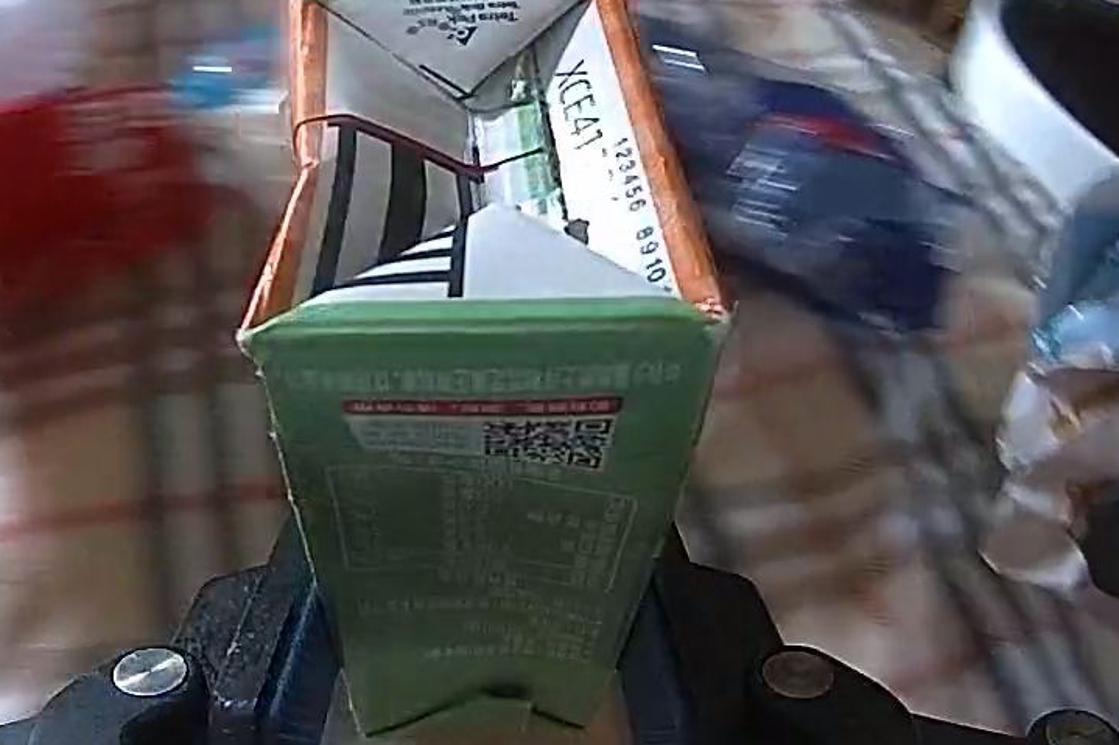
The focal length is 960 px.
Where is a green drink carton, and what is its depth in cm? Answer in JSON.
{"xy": [484, 321], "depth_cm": 6.5}
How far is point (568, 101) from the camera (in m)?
0.081
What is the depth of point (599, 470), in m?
0.076
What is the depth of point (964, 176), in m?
0.268
